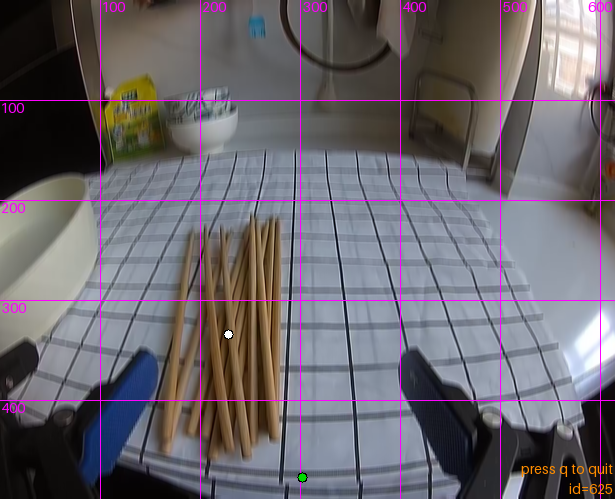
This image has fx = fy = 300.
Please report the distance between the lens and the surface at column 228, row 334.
I'd say 8.4 inches.
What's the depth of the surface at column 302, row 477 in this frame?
Somewhere near 5.6 inches.
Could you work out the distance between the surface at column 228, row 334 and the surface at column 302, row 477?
Looks like 4.6 inches.
